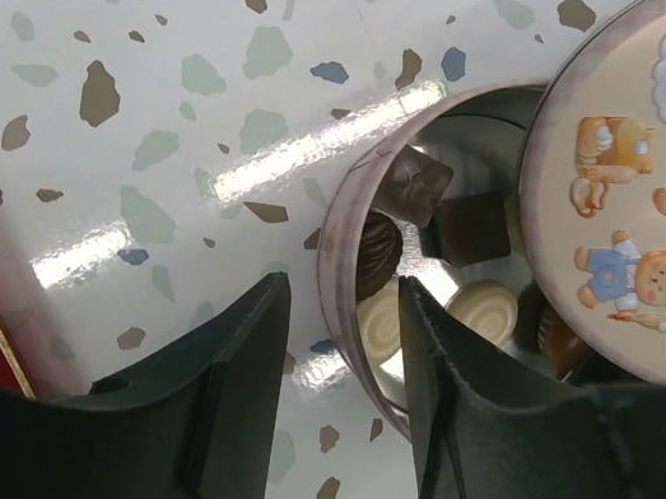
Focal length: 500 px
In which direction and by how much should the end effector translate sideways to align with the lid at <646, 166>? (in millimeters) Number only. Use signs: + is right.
90

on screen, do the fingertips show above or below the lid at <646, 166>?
Below.

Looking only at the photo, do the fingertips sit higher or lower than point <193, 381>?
Higher.

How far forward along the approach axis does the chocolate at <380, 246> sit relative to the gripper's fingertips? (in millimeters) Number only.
32

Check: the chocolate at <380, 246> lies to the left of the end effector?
No.

